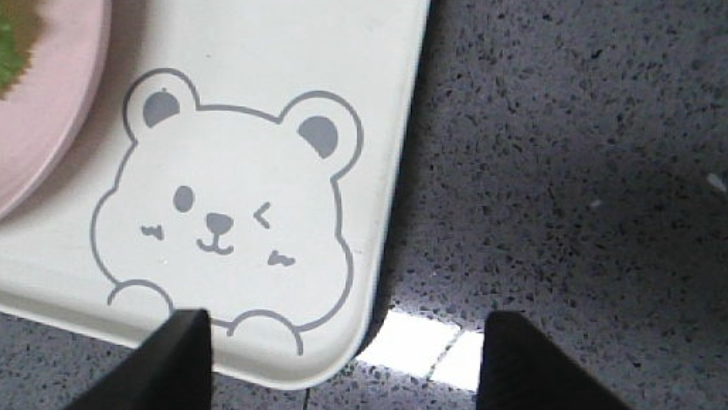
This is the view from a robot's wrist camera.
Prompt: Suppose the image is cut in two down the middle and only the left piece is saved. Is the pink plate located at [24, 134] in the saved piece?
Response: yes

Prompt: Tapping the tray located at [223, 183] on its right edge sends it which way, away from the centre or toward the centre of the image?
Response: away from the centre

